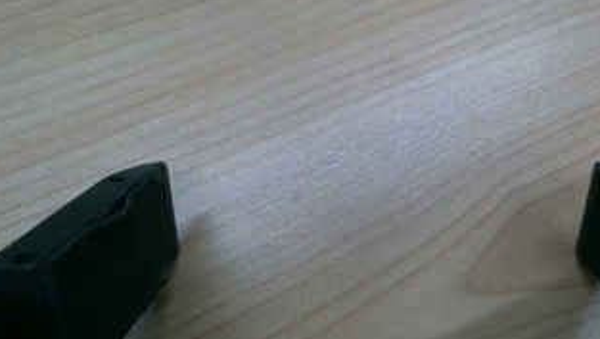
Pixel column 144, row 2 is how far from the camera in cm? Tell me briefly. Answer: About 13.4 centimetres from the camera.
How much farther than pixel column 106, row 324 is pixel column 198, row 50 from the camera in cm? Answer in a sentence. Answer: Depth difference is 5.5 centimetres.
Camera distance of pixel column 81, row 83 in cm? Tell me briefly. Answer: About 12.2 centimetres from the camera.
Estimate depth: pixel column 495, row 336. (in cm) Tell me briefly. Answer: Depth: 8.7 centimetres.
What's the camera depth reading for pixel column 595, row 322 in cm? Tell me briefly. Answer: About 8.6 centimetres.
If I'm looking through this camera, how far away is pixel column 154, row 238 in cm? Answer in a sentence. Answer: Its depth is about 8.1 centimetres.
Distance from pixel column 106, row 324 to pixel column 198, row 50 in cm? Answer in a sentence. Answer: I'd say 8.1 centimetres.
